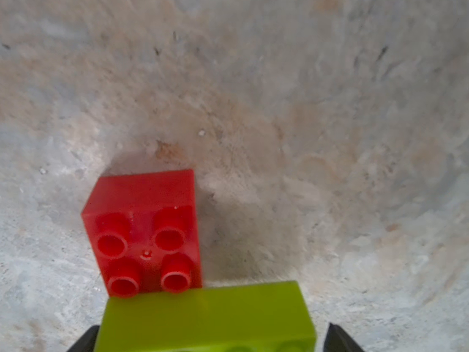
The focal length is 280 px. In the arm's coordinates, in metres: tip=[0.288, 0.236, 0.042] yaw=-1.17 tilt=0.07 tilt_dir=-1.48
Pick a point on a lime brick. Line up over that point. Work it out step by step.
Lime brick: at (193, 347)
Going straight down, the gripper lands at: (212, 337)
Gap right in the image ≈ -0.007 m
Gap up in the image ≈ 0.013 m (as if seen from straight overhead; perspective puts the point's pixel below the landing spot)
Image right, in the arm's axes = (cos(yaw), sin(yaw)) = (cos(-1.17), sin(-1.17)) = (0.390, -0.921)
Image up, in the arm's axes = (-sin(yaw), cos(yaw)) = (0.921, 0.390)
Move = gap right · image right + gap up · image up = -0.007 · (0.390, -0.921) + 0.013 · (0.921, 0.390) = (0.009, 0.012) m
Target = tip + move = (0.288, 0.236) + (0.009, 0.012) = (0.297, 0.248) m
Distance to move = √(0.009² + 0.012²) = 0.015 m
Lined up before the move (within 0.02 m)? 0.015 < 0.02, so yes
